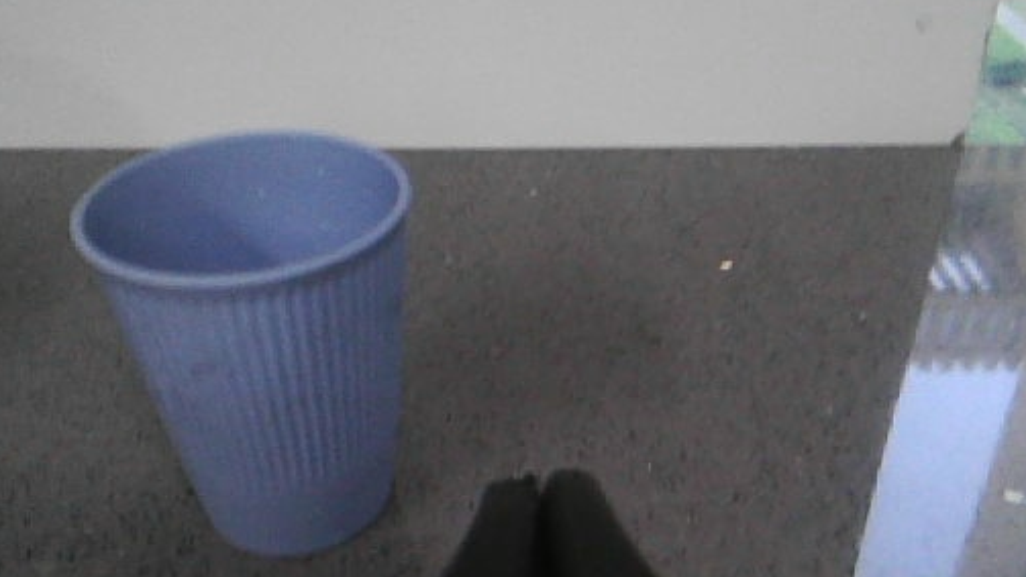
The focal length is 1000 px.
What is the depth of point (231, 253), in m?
0.290
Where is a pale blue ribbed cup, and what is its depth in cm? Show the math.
Location: (247, 249)
Edge pixels: (208, 141), (384, 504)
Span in pixels = √((384 − 208)² + (504 − 141)²) = 403 px
True span ≈ 11.7 cm
Depth = focal length × true span ÷ span in pixels = 1000 × 11.7 ÷ 403 = 29.0 cm
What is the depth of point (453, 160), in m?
0.508
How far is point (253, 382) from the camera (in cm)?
24.0
